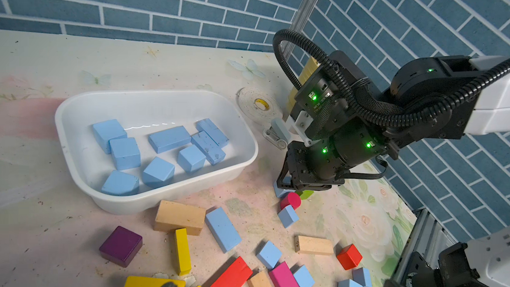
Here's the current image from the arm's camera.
The straight-line distance between the gripper tips and the white tub located at [148, 111] is 13.5 in.
The straight-line distance between the gripper tips and the blue cube located at [107, 130] is 12.7 in.
The straight-line distance between the gripper tips and the blue brick located at [227, 236] is 9.0 in.
